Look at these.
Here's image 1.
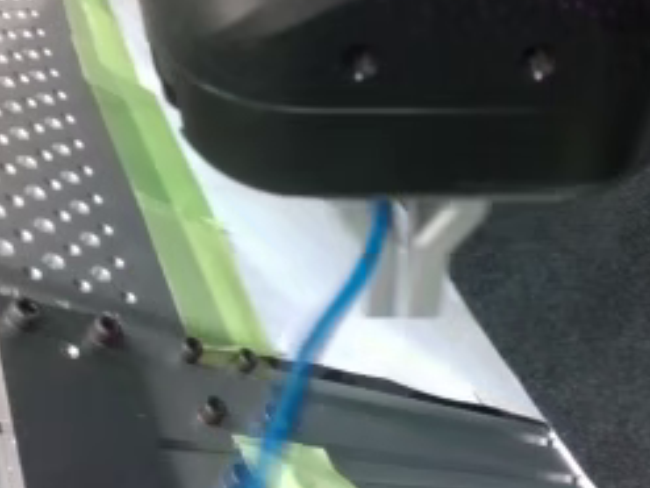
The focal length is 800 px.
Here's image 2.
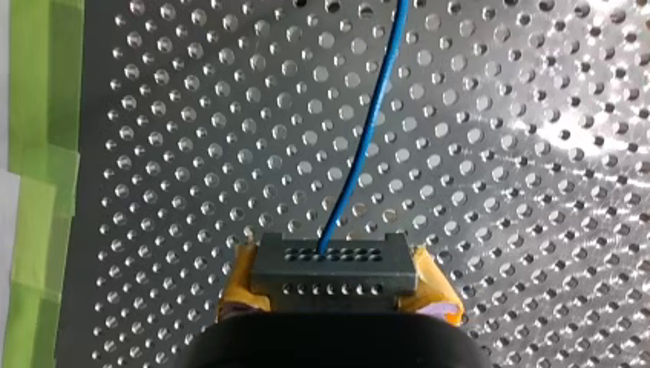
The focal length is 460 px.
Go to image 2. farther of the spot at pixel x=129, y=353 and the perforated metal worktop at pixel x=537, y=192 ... spot at pixel x=129, y=353
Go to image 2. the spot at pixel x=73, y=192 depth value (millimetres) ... 319
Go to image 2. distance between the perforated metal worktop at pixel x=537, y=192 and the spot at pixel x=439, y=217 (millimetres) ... 61
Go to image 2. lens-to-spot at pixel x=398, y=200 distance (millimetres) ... 296
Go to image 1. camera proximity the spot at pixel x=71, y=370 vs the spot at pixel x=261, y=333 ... spot at pixel x=71, y=370
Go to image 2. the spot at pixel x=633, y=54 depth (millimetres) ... 264
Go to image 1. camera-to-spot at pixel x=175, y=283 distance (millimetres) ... 348
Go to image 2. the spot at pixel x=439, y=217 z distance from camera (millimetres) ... 296
